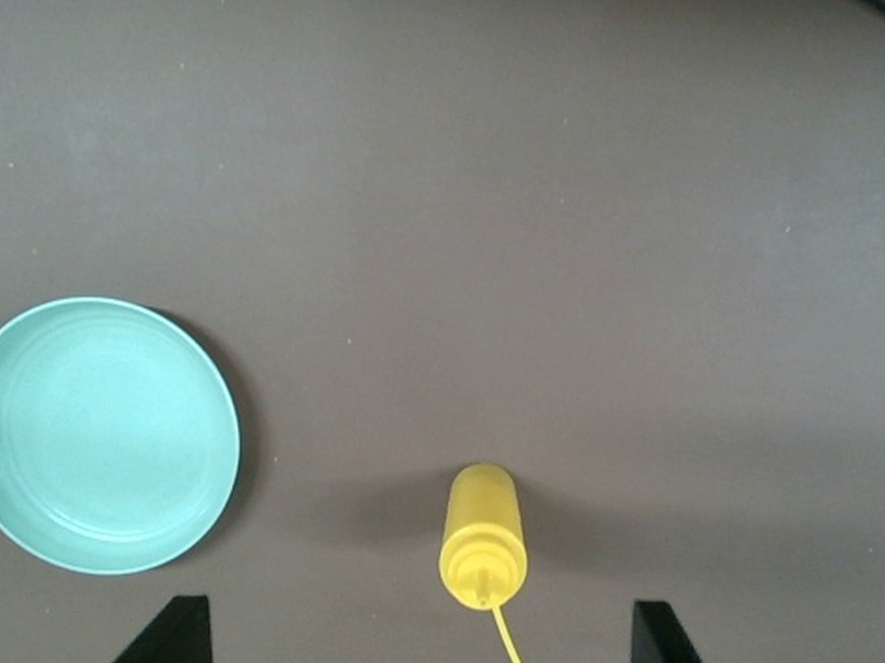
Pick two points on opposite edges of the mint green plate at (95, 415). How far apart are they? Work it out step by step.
Physical span ≈ 19.6 cm
Edge pixels: (3, 530), (192, 341)
Span in pixels = √((192 − 3)² + (530 − 341)²) = 267 px
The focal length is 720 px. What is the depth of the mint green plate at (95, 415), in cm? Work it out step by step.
Depth = focal length × physical span / span in pixels = 720 × 19.6 / 267 = 52.9 cm
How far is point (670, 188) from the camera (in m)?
0.497
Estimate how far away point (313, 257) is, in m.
0.506
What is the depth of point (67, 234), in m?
0.507
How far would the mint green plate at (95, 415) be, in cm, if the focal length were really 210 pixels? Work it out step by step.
Depth = focal length × physical span / span in pixels = 210 × 19.6 / 267 = 15.4 cm
